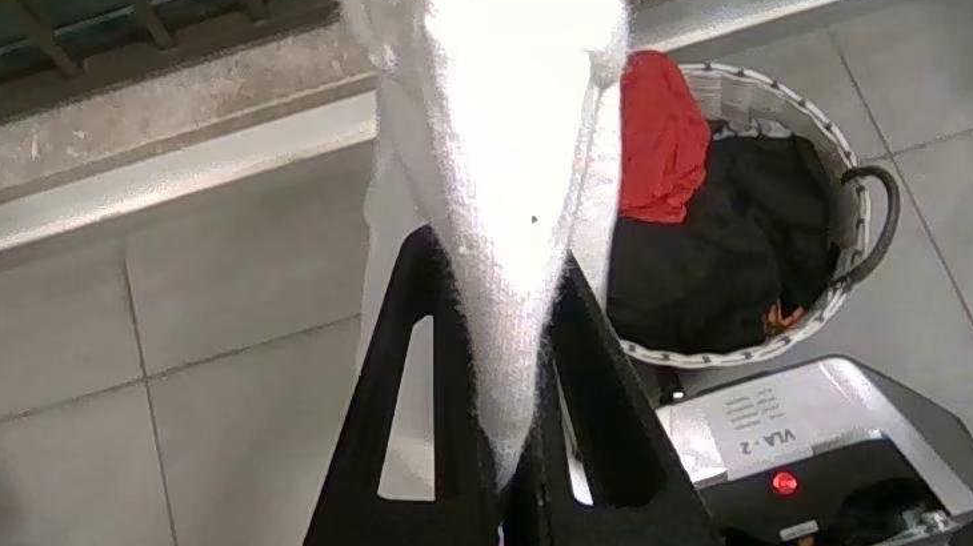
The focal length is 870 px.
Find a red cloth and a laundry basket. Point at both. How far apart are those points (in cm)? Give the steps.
Red cloth: at (661, 136), depth ≈ 95.4 cm
Laundry basket: at (804, 188), depth ≈ 95.1 cm
Offset across the image ≈ 16.8 cm
Depth offset = 95.4 - 95.1 = 0.3 cm
Straight-line distance = √(offset across the image² + depth offset²) = √(16.8² + 0.3²) = 16.8 cm
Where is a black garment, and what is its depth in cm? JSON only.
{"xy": [721, 244], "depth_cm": 95.9}
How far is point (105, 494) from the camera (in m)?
1.279
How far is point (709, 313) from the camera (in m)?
0.947
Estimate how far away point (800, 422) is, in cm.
93.8
